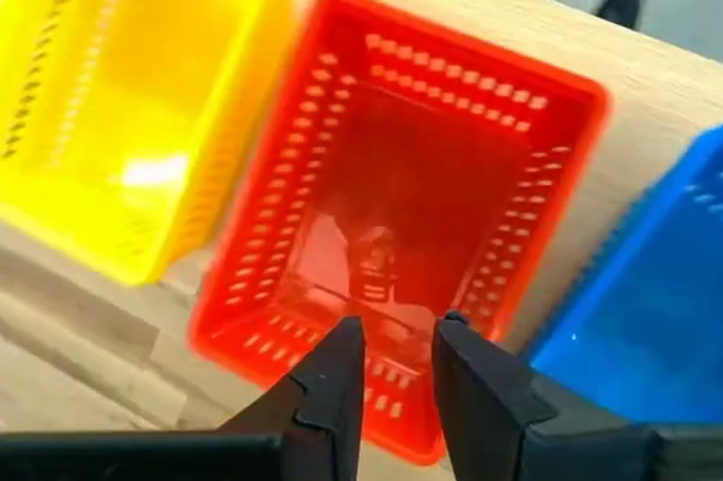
> what in-plane offset gets the end effector aligned with the red basket near x=430, y=136 in the wrist cam view
[mm] Just the number. Positive means right and down.
26, -32
> what in-plane offset gets the end effector aligned with the yellow basket near x=113, y=92 in the wrist cam view
[mm] Just the number. Use signs: + is right and down.
-145, -52
> what in-plane offset gets the end effector aligned with the blue basket near x=669, y=334 in the wrist cam view
[mm] Just the number. Use signs: + is right and down.
136, 53
> Going 400 mm along the direction the fingers point: short of the yellow basket near x=113, y=92 still?
nope
> how much further does the gripper need to advance to be level with the red basket near x=430, y=136
[mm] Just the number.
135
